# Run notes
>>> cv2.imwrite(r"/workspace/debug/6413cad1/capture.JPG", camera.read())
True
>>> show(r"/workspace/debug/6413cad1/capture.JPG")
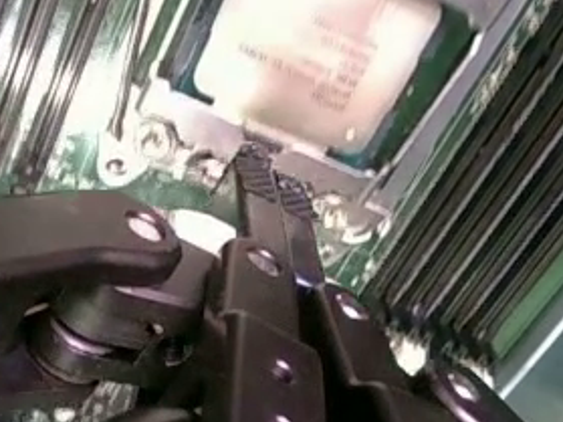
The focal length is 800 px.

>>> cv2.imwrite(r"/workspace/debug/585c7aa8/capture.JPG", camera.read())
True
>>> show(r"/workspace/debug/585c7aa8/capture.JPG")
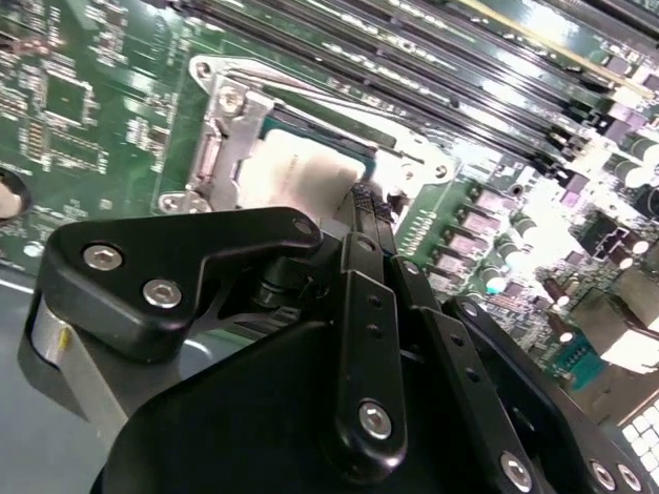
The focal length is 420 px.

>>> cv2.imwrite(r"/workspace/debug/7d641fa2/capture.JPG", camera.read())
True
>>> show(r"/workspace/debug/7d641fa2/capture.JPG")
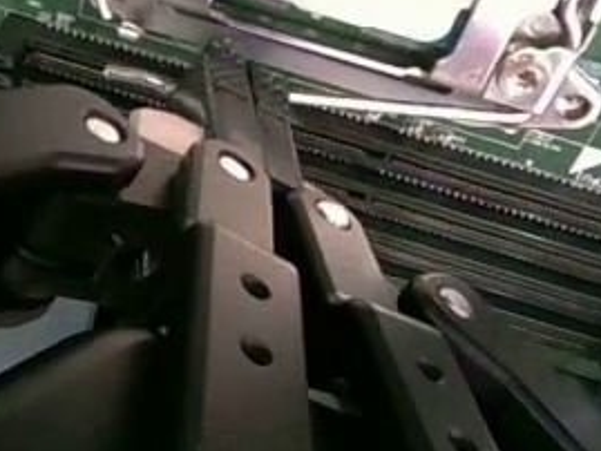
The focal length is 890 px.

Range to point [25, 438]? 7.1 centimetres
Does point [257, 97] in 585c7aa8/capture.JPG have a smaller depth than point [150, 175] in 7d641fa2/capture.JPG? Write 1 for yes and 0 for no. 0
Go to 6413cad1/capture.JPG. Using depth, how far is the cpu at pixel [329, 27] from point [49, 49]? 6.1 centimetres
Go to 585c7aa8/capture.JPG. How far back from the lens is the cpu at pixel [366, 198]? 15.8 centimetres
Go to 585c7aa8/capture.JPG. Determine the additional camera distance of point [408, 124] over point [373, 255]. 3.3 centimetres
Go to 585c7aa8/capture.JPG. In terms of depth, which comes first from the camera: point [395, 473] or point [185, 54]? point [395, 473]
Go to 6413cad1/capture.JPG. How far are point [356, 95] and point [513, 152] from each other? 4.2 centimetres
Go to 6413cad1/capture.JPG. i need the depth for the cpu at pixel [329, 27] 17.4 centimetres
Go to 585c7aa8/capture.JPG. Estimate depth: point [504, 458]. 6.6 centimetres
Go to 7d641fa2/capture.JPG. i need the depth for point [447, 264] 18.8 centimetres
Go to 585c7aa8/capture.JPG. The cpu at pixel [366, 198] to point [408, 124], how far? 3.1 centimetres
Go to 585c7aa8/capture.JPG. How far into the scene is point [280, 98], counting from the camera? 14.6 centimetres
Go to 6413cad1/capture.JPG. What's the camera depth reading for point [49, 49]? 17.6 centimetres
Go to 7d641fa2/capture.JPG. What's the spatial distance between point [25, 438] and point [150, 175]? 4.8 centimetres
